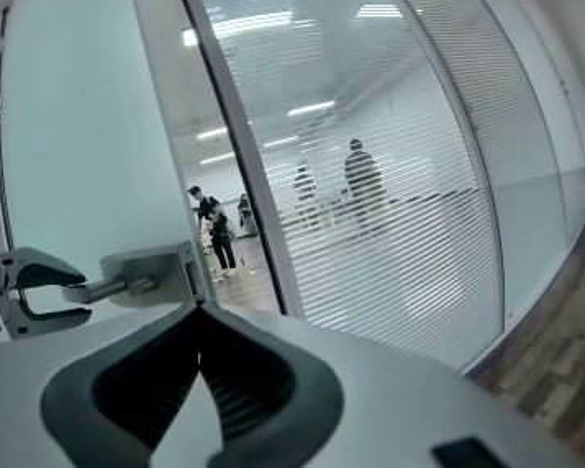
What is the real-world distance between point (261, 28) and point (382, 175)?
2.341 ft

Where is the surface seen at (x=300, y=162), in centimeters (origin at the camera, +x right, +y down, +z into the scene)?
(3.4, -23.0, 81.0)

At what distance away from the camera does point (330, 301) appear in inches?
34.54

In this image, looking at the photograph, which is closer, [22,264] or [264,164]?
[22,264]

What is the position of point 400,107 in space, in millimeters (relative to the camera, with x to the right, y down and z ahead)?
(464, -478, 940)

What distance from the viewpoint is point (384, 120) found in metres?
0.91

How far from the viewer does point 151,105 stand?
201 millimetres

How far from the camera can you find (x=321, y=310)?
869 mm

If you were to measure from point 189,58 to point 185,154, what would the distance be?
36.7 centimetres

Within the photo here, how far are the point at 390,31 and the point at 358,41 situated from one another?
0.23 meters

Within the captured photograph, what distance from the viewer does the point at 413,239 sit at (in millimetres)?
975

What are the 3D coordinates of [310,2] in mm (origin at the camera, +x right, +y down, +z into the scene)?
(158, -950, 800)

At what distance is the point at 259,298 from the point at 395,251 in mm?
515

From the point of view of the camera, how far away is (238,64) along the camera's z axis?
2.351 feet

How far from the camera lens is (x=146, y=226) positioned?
9.55 inches

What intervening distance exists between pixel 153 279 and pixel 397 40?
4.332 feet

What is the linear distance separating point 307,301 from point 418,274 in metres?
0.46

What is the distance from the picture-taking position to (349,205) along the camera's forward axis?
0.88m

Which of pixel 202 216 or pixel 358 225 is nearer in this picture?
pixel 202 216

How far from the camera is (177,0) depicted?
622mm

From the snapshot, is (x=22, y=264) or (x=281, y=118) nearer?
(x=22, y=264)
